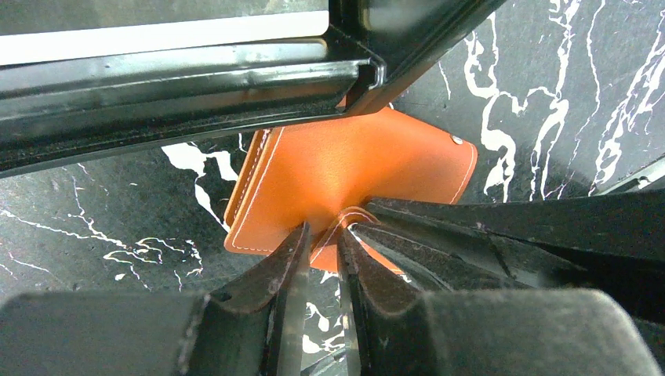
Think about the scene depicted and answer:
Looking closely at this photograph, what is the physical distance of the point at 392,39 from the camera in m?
0.081

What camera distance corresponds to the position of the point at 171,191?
13.1cm

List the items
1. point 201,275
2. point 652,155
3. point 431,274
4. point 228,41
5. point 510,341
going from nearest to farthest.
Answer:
1. point 510,341
2. point 228,41
3. point 431,274
4. point 201,275
5. point 652,155

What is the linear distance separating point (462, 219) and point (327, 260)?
0.073 m

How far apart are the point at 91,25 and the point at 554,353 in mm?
101

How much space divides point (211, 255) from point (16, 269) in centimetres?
6.9

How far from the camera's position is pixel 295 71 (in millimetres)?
83

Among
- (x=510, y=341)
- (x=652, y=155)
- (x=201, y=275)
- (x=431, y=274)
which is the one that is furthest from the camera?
(x=652, y=155)

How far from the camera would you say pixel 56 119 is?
0.072m

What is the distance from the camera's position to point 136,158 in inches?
4.73

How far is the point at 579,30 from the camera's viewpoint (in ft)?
0.570

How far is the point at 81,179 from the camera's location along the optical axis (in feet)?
0.382

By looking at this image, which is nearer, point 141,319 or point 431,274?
point 141,319

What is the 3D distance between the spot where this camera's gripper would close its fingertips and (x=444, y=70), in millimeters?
92

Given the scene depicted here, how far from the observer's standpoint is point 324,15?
0.308 feet

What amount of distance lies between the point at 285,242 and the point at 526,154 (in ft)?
0.553

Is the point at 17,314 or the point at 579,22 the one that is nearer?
the point at 17,314

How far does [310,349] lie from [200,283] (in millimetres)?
99

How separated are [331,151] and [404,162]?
38mm

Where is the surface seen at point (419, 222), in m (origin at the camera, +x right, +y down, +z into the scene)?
(0.035, 0.012, 0.129)

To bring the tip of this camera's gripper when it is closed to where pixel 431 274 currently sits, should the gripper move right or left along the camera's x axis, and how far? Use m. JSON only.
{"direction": "right", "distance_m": 0.037}

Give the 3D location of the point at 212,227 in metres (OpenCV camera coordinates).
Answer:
(-0.049, 0.016, 0.147)

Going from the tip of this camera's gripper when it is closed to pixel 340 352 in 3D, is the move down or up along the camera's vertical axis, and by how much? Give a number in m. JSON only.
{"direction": "down", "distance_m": 0.099}

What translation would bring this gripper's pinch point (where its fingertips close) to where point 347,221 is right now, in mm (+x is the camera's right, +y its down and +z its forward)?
(12, -4, 1)

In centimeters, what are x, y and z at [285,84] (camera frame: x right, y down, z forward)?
(-1.0, -2.6, 8.4)

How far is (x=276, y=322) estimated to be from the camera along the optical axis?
0.227 feet

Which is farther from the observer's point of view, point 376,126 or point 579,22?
point 579,22
